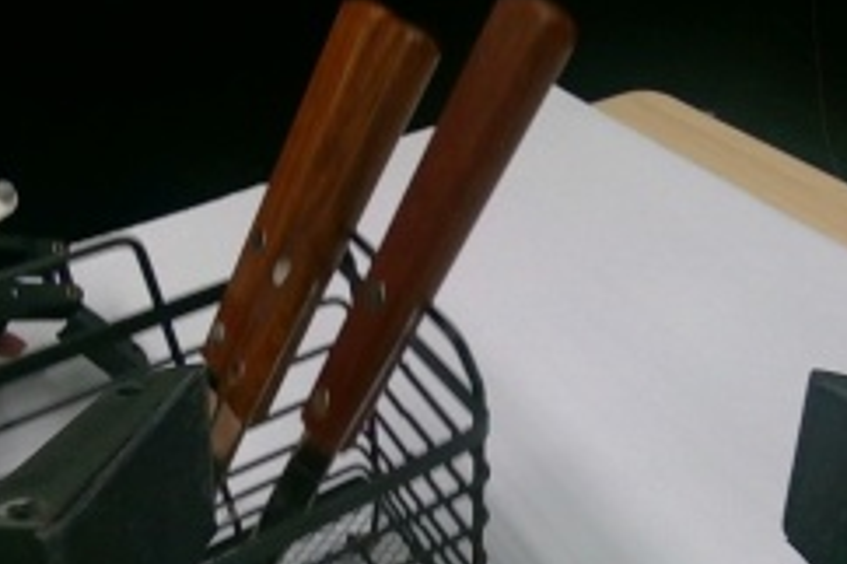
Q1. The brown wooden handle located at (526,40) — how long is it?
A1. 0.098 m.

Q2. how wide would u say the brown wooden handle located at (526,40) is
A2. 0.014 m.

